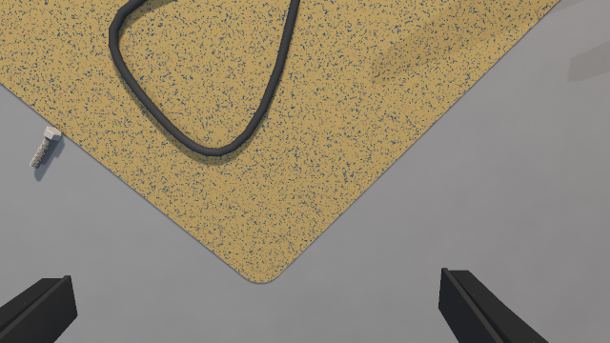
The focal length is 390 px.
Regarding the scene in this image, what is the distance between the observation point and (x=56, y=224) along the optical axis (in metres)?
0.24

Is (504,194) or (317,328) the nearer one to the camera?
(504,194)

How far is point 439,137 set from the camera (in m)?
0.23

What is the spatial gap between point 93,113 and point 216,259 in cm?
11.1

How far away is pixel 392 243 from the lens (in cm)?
24.5

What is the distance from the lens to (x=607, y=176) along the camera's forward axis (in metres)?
0.24

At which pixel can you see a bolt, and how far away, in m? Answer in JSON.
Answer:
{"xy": [45, 146], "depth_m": 0.219}

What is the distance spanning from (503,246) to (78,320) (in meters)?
0.28

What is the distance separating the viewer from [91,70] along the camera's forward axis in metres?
0.21

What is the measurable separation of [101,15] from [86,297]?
17.2 centimetres

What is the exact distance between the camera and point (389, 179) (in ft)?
0.77

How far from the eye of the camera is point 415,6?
208 mm

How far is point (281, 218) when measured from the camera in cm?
23.8

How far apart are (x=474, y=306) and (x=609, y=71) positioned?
0.21 m

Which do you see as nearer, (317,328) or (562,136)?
(562,136)

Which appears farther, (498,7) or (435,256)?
(435,256)

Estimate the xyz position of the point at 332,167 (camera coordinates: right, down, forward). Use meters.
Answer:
(0.016, -0.003, 0.230)

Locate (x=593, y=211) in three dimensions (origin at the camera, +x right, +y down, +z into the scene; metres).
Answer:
(0.179, 0.025, 0.243)
